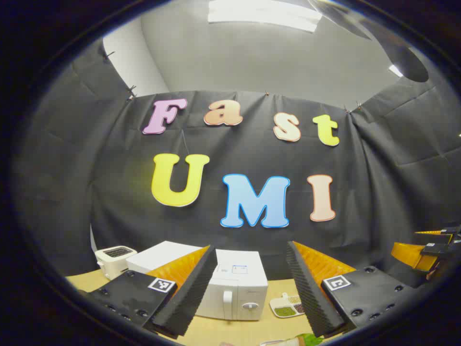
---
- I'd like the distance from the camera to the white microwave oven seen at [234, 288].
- around 292 mm
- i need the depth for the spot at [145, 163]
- around 857 mm
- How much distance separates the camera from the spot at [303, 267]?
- around 84 mm
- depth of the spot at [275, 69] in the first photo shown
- around 1643 mm
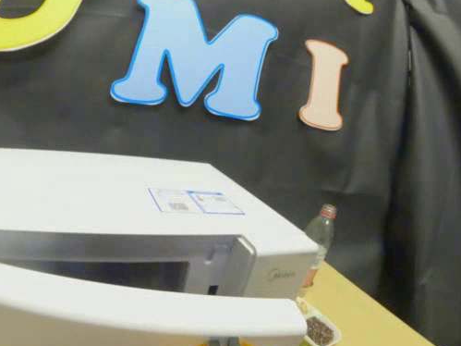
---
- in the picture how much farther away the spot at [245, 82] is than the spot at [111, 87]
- around 144 mm
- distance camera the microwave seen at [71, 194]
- around 251 mm
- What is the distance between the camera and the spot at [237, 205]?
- around 323 mm
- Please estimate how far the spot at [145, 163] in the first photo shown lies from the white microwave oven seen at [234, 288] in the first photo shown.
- around 873 mm
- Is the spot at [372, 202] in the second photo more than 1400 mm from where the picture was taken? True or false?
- false
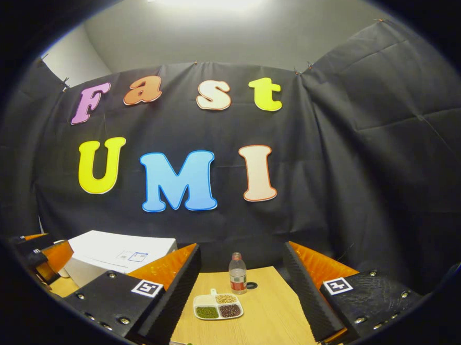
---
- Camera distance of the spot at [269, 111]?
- around 843 mm
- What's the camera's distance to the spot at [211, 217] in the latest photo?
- around 733 mm
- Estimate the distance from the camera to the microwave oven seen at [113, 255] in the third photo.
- around 347 mm
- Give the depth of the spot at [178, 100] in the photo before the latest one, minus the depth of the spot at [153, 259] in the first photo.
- 216 mm
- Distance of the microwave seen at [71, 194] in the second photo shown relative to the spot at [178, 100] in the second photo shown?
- around 433 mm
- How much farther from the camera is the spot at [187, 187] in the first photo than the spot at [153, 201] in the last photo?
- 116 mm
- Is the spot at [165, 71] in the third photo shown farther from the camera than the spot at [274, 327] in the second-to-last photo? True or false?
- true
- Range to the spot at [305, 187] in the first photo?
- around 806 mm
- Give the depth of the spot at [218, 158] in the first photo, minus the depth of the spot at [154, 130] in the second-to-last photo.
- 259 mm
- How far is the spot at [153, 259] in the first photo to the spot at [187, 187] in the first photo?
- around 471 mm
